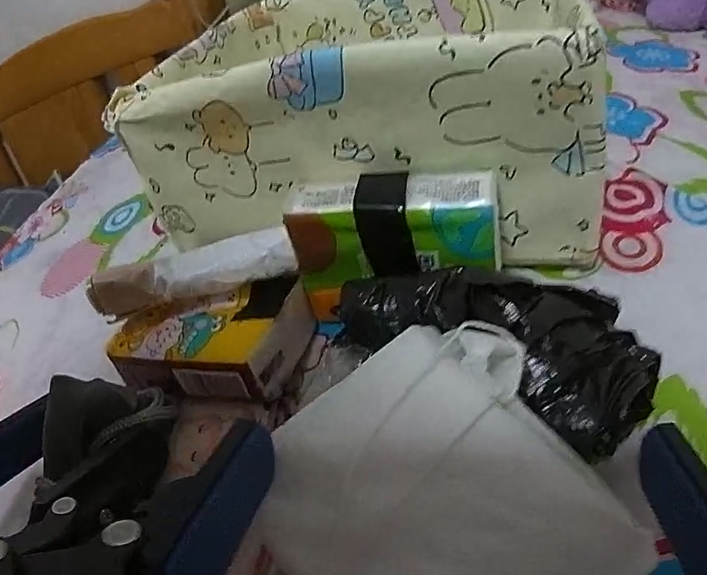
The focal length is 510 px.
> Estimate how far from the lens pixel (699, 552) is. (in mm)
approximately 65 mm
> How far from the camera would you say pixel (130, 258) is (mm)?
approximately 295 mm
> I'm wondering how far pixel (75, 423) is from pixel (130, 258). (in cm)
approximately 17.5 cm
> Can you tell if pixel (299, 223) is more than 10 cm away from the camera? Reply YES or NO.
YES
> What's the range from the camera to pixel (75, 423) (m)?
approximately 0.138 m
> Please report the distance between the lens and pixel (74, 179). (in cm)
approximately 44.1 cm
